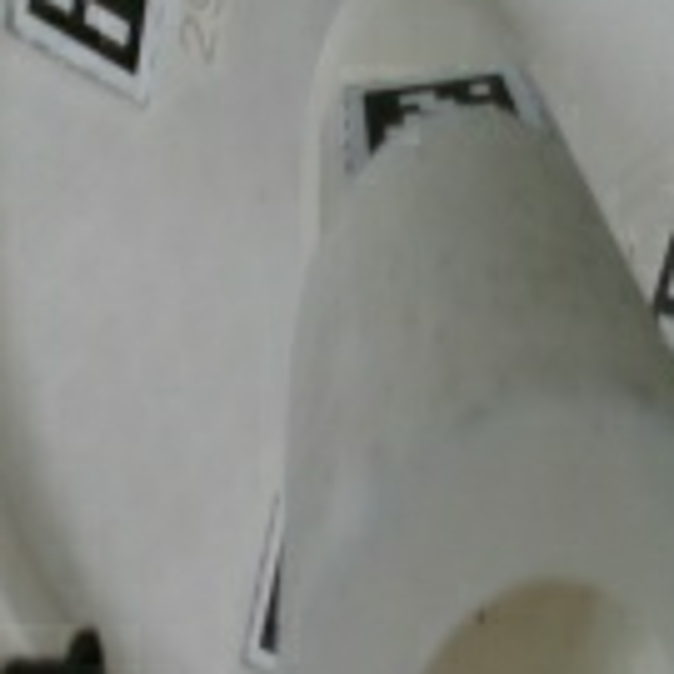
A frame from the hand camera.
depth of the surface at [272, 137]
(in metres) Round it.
About 0.15 metres.

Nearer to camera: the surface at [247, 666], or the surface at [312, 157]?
The surface at [312, 157], by the look of it.

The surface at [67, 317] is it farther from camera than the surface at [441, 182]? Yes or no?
Yes.

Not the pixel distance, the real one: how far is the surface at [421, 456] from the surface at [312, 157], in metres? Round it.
approx 0.10 metres

